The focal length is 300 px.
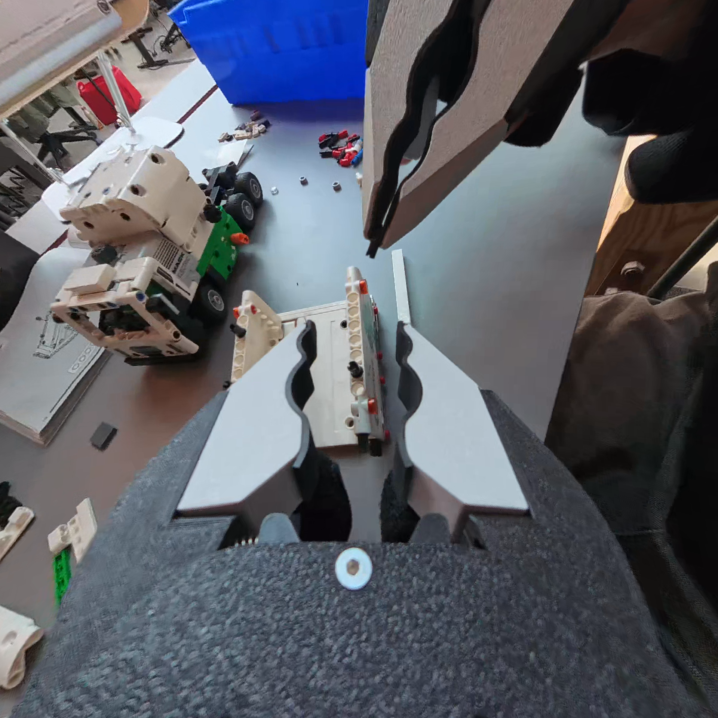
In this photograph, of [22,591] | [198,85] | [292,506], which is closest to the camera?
[292,506]

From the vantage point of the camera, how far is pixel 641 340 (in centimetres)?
27.6

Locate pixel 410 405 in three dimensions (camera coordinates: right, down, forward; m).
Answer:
(0.018, 0.016, 0.105)

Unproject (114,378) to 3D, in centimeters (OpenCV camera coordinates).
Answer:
(-20.8, 1.7, 25.6)

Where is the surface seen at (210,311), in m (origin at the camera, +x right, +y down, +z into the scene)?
(-0.115, -0.037, 0.233)

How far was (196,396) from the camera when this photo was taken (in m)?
0.224

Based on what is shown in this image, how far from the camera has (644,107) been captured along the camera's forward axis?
0.592 feet

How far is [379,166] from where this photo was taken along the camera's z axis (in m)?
0.129

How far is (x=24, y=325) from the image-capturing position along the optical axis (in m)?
0.319

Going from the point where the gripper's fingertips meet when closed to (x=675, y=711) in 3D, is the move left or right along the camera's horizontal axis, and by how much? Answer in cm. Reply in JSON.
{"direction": "right", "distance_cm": 4.2}

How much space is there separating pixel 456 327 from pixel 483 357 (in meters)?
0.026

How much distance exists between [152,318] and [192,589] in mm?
185

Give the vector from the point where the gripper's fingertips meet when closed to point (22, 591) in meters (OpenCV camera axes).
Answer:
(-0.214, 0.162, 0.039)

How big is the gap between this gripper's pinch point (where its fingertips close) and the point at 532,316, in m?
0.110

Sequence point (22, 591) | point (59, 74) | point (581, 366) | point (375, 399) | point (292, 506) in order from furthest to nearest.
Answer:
1. point (59, 74)
2. point (581, 366)
3. point (22, 591)
4. point (375, 399)
5. point (292, 506)

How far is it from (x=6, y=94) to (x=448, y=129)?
1.599 ft

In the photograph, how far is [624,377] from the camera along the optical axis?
10.61 inches

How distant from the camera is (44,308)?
0.318m

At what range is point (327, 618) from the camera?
0.044 metres

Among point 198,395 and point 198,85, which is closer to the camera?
point 198,395

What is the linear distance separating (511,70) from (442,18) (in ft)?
0.106

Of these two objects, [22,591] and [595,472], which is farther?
[595,472]

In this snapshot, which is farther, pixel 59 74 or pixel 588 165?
pixel 59 74

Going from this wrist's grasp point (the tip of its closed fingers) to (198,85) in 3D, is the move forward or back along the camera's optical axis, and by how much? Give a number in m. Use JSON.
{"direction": "forward", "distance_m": 0.388}

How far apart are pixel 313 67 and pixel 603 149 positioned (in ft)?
1.065

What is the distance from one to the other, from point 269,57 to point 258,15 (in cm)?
3.7

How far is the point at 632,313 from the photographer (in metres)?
0.290
